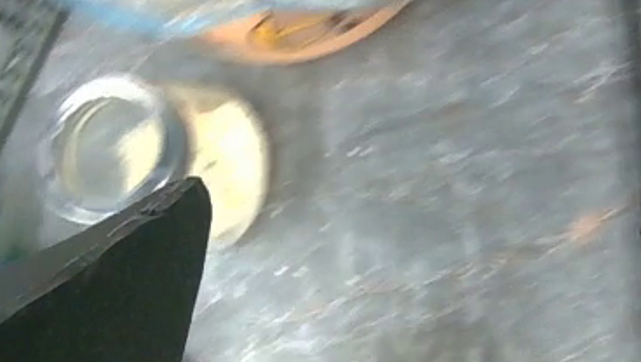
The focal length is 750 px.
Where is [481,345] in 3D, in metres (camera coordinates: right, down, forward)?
(0.086, 0.087, 0.399)

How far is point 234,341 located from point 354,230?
3.51 inches

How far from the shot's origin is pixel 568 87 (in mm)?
408

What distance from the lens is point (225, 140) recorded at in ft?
1.42

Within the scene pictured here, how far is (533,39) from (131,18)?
222 mm

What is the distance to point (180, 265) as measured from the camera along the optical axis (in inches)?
5.53

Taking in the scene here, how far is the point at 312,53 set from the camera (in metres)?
0.42

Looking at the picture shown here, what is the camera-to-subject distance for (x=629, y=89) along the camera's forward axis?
0.40m

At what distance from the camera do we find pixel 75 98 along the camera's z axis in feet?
1.20

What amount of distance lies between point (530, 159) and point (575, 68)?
59 mm

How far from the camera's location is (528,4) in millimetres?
422

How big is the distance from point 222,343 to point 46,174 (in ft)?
0.45

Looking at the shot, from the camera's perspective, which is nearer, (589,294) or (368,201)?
(589,294)

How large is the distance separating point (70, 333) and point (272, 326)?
1.099 feet

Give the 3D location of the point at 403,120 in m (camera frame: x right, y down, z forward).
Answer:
(0.049, -0.035, 0.430)

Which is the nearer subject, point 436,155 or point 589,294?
point 589,294

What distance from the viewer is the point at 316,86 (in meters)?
0.45

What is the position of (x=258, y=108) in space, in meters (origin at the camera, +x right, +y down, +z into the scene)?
(-0.035, -0.043, 0.454)

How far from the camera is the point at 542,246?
399 mm

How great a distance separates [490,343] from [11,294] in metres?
0.34
